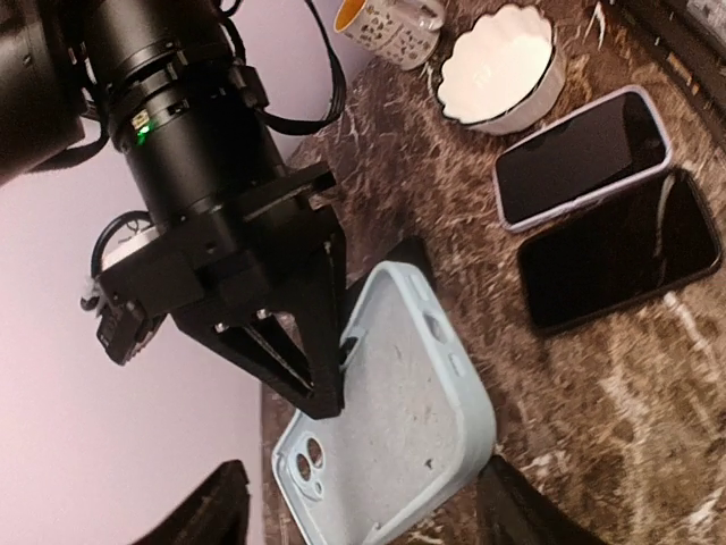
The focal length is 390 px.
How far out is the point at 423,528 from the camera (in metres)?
0.303

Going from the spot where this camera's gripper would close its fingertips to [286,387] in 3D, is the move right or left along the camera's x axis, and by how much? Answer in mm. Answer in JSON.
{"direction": "left", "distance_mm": 31}

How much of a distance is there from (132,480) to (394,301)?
609mm

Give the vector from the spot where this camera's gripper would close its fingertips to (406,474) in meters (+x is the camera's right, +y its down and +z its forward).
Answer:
(0.016, 0.017, 0.033)

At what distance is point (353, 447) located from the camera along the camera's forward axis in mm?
154

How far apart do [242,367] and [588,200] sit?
24.9 cm

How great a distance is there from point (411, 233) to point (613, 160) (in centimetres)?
23.1

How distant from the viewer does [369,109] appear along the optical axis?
56.2 cm

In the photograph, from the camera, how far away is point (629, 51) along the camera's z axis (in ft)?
0.745

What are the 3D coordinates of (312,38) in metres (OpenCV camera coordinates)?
(-0.075, -0.430, 0.620)

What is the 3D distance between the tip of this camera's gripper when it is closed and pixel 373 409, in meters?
0.051

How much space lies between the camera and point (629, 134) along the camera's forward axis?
8.57 inches

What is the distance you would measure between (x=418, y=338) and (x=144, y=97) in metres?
0.118

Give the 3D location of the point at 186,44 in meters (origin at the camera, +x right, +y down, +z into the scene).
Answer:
(-0.056, -0.076, 0.106)

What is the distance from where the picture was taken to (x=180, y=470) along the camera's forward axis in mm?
548

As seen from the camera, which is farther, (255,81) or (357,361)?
(357,361)

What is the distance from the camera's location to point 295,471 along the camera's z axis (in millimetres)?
191

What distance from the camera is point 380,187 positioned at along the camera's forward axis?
1.598ft

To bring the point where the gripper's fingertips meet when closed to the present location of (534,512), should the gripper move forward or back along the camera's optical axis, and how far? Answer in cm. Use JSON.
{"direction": "back", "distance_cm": 1.9}

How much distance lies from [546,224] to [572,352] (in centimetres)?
10.0

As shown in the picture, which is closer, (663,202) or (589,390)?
(663,202)

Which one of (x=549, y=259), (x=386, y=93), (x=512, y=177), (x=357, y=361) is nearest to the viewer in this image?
(x=357, y=361)

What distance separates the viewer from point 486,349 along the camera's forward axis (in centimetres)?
30.5

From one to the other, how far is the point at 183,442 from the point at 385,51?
66.9 cm

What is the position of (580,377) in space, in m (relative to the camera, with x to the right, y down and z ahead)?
(0.156, 0.071, 0.232)

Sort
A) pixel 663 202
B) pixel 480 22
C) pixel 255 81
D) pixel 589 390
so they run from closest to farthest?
pixel 255 81
pixel 663 202
pixel 589 390
pixel 480 22
